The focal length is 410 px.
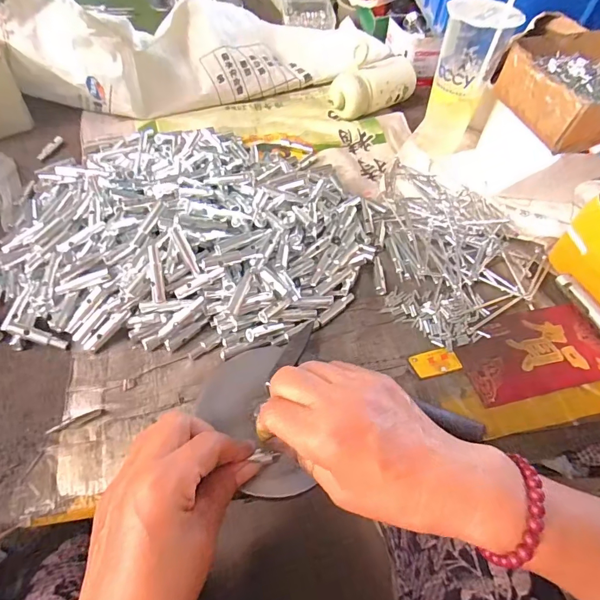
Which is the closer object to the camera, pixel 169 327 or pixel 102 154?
pixel 169 327

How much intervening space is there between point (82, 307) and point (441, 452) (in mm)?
324

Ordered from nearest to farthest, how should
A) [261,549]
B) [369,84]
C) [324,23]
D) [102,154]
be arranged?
[102,154] < [369,84] < [261,549] < [324,23]

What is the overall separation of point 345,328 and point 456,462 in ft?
0.595

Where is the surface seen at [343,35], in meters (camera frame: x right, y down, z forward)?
(0.087, -0.534, 0.822)

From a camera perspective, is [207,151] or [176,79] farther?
[176,79]

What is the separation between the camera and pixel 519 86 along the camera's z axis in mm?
489

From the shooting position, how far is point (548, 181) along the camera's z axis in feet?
1.723

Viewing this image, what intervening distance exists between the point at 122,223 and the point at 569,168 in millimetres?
525

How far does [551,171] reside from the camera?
511 millimetres

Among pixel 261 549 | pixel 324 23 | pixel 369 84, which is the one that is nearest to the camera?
pixel 369 84

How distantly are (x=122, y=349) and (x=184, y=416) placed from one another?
0.139m

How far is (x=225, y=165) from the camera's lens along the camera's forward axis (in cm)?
49.5

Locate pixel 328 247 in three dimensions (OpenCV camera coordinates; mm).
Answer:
(30, -56, 434)

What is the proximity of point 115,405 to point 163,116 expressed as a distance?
471 millimetres

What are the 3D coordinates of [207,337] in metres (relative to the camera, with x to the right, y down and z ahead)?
(-0.090, 0.036, 0.394)

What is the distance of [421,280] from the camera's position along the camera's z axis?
1.479 feet

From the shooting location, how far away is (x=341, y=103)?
0.635 meters

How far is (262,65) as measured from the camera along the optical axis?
0.669 m

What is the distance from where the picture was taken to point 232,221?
0.406 metres

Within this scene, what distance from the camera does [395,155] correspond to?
1.985 feet

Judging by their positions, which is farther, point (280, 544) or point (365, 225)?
point (280, 544)

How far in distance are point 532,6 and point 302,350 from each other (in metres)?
0.687
